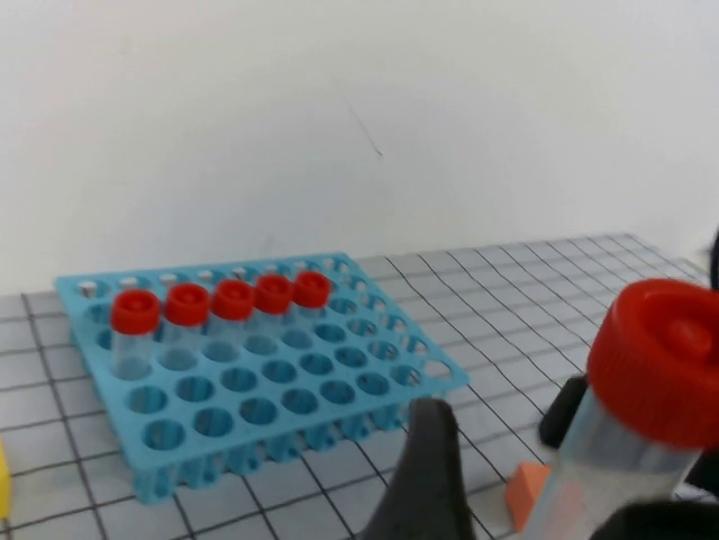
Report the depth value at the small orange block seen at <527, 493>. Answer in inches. roughly 19 inches
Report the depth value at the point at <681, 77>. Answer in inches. roughly 35 inches
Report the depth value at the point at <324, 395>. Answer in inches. roughly 20 inches
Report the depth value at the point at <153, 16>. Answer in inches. roughly 20 inches
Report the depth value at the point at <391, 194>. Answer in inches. roughly 29 inches
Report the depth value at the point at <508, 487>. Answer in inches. roughly 20 inches
